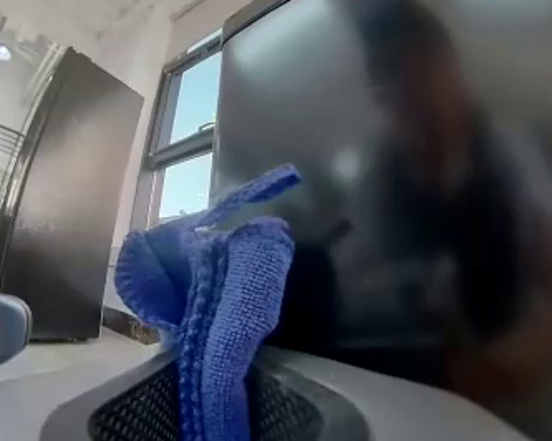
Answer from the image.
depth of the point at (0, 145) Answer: 3.748 m or so.
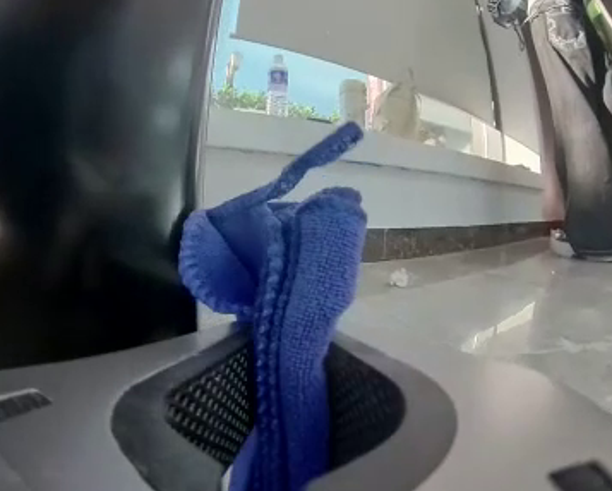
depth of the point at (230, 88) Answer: 0.799 m or so.
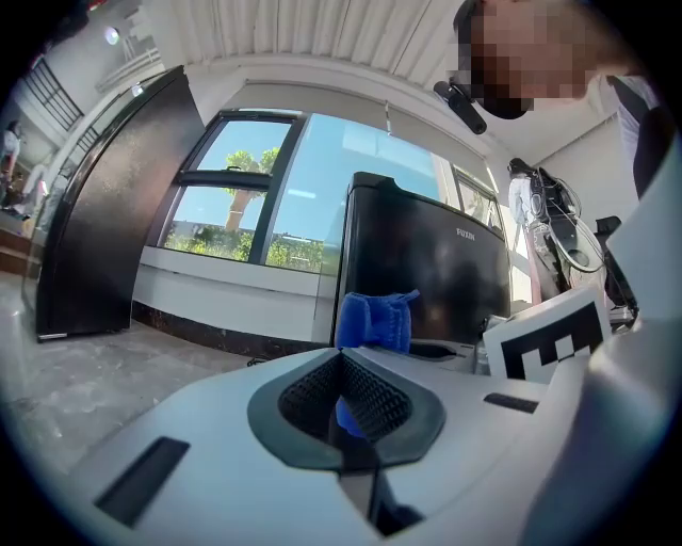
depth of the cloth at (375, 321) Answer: 0.150 m or so.
